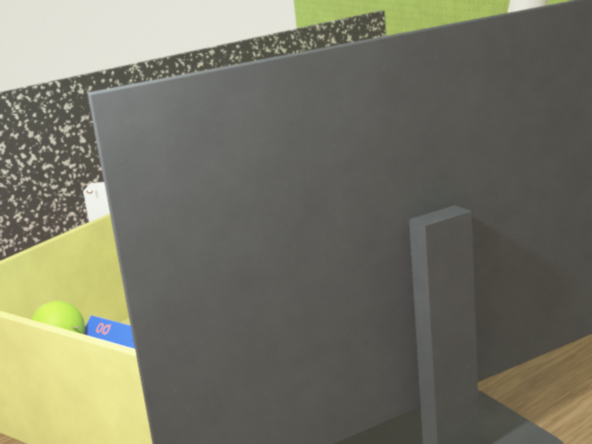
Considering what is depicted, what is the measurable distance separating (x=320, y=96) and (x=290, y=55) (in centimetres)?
4.6

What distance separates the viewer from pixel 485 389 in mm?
1051

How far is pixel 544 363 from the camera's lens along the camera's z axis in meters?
1.096

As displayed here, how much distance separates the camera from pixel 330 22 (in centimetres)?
211.8

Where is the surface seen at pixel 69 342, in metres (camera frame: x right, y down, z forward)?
(-0.238, 0.127, 0.915)

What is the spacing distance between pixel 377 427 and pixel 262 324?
0.278 m

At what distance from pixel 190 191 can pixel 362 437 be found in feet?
1.320

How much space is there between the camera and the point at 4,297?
1.150 metres

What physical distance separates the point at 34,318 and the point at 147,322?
367 mm

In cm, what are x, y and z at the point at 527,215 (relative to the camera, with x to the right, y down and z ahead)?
(24.1, -0.7, 90.5)

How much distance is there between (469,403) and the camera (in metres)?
0.893

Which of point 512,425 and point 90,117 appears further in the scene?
point 90,117

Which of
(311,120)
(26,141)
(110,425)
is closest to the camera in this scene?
(311,120)

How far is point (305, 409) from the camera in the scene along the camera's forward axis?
823 mm

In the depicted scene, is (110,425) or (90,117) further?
(90,117)

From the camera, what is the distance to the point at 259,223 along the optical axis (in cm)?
74.7

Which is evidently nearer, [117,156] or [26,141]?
[117,156]

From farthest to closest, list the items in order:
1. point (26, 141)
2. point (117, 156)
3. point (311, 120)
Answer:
point (26, 141) > point (311, 120) > point (117, 156)

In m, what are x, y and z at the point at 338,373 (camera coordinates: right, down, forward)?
(0.040, 0.145, 0.831)

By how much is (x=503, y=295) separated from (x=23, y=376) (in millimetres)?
544

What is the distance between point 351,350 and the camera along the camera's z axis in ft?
2.732

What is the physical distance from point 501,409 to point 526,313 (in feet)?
0.413

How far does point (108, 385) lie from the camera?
89.9 centimetres
